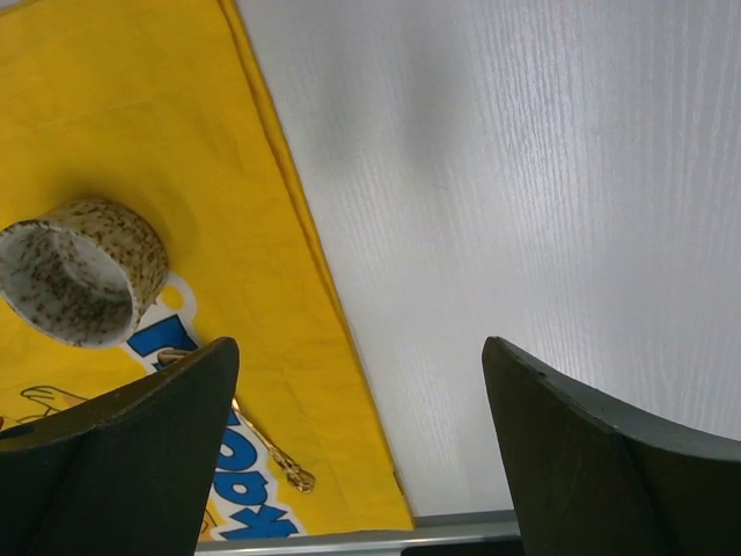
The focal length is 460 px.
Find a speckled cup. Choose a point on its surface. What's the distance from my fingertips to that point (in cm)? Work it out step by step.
Where the fingertips would meet: pixel (359, 343), depth ≈ 14.9 cm
Speckled cup: pixel (83, 266), depth ≈ 24.7 cm
Forward = object depth - fingertip depth = 24.7 - 14.9 = 9.8 cm
Right of the fingertips ≈ -15.4 cm
Down from the fingertips ≈ -2.8 cm
Distance = √(forward² + right² + down²) = √(9.8² + (-15.4)² + (-2.8)²) = 18.5 cm
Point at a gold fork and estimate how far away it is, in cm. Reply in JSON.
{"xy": [299, 477], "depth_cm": 33.5}
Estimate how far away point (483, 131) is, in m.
0.198
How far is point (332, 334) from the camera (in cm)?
26.0
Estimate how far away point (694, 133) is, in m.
0.191
